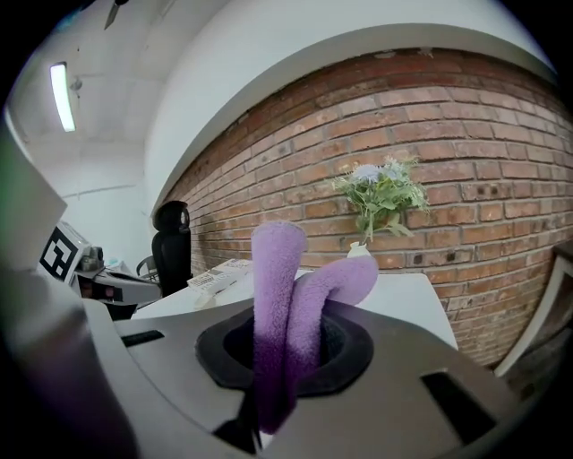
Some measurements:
Input: the spot at pixel (386, 191) further than 170mm from cam
True or false?
Output: True.
Input: How far back from the lens is the spot at pixel (248, 214)?
Output: 606mm.
Input: If I'm looking through this camera, how far away is the spot at pixel (286, 104)?
Output: 405mm.
